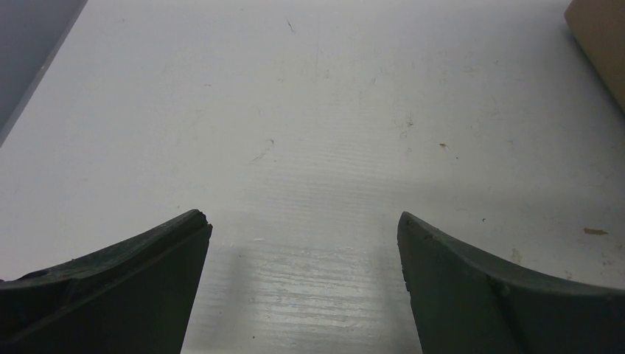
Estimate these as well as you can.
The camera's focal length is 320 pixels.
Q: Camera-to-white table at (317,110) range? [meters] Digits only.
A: 0.234
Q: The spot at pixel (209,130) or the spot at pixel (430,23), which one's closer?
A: spot at pixel (209,130)
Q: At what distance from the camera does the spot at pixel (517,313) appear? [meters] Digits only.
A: 0.066
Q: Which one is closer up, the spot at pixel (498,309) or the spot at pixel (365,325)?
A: spot at pixel (498,309)
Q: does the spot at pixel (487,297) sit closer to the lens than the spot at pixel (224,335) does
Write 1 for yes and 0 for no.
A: 1
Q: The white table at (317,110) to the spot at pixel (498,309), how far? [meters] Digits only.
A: 0.185
